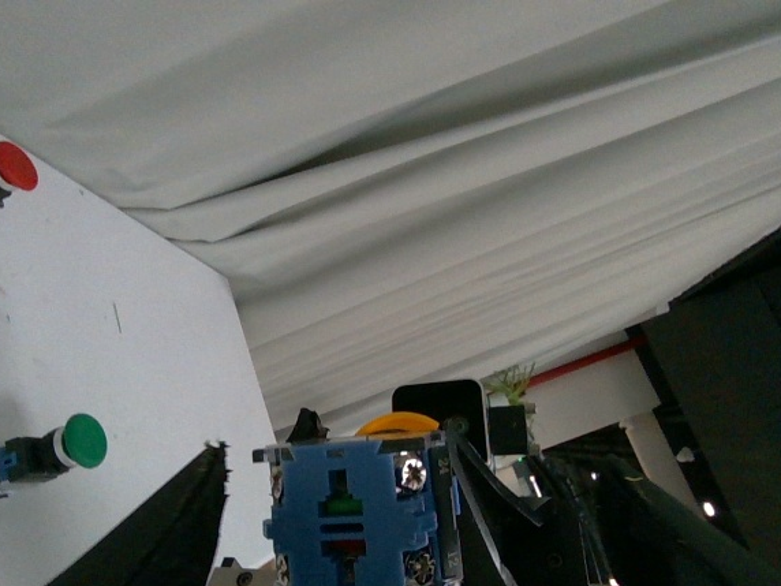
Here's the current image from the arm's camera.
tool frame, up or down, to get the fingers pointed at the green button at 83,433 down
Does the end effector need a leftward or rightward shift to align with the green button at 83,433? left
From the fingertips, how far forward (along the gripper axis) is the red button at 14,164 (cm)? ~33.4 cm
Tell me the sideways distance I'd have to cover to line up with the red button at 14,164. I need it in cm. 26.2 cm to the left
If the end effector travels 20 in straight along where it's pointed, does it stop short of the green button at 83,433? no
